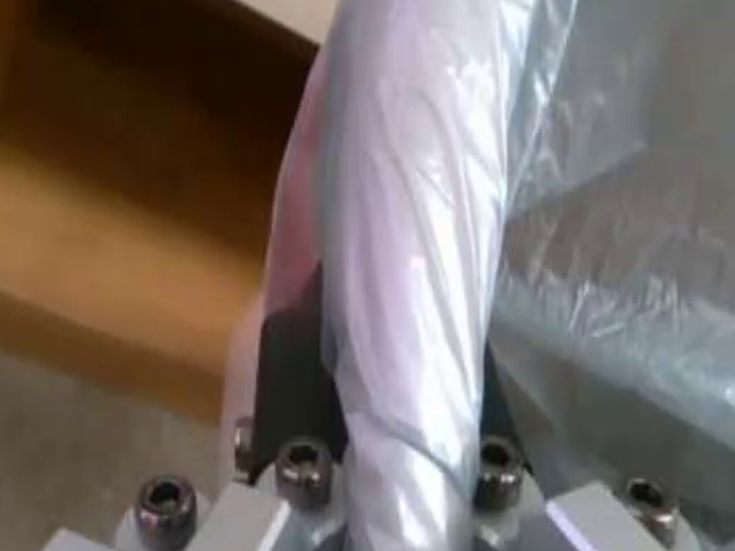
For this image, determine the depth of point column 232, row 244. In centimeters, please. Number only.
51.7
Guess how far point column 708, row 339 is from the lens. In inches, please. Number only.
7.4
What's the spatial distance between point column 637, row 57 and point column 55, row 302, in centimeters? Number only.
36.8
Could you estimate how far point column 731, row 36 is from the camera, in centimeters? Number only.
15.4
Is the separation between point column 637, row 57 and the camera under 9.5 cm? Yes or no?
no
